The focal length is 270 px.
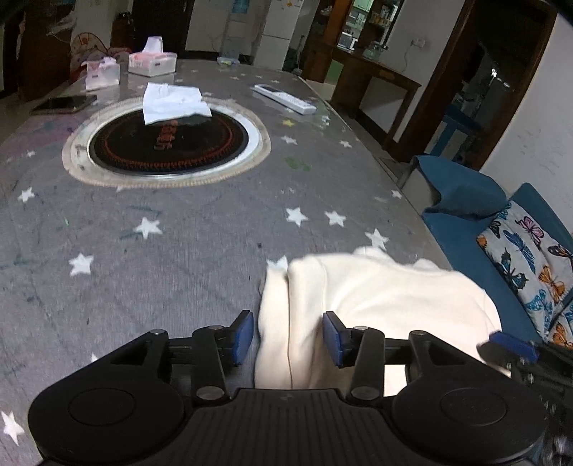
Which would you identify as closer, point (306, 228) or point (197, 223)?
point (197, 223)

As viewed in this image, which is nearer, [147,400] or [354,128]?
[147,400]

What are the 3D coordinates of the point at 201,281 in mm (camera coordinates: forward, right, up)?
(194, -66, -22)

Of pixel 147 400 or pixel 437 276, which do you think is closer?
pixel 147 400

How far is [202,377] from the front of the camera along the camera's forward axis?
66 mm

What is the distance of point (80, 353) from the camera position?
0.127m

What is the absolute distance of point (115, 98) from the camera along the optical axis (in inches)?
15.05

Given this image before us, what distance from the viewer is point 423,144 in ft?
7.154

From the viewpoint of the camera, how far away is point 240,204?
263mm

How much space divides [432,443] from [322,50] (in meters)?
2.634

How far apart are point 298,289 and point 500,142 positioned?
1932 millimetres

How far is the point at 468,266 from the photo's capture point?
88.4cm

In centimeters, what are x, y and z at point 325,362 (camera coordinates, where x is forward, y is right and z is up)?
(14.8, 2.2, -6.6)

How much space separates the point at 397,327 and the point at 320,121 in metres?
0.450

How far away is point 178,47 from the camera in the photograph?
3.145 m

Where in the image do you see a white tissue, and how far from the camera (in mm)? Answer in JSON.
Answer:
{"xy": [172, 102], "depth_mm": 395}

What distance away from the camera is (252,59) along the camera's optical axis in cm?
349.8

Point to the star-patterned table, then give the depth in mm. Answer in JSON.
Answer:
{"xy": [179, 244], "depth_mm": 210}

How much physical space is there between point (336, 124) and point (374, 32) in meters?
3.131
